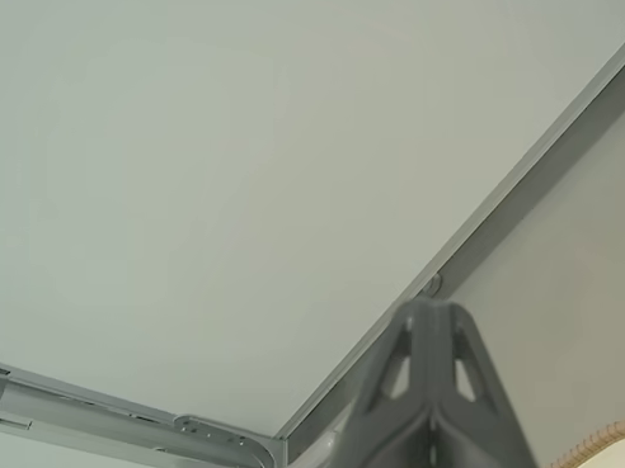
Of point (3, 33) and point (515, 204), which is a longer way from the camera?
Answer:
point (515, 204)
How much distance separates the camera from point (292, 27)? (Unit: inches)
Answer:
25.5 in
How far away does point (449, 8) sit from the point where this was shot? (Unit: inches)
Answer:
25.1 in
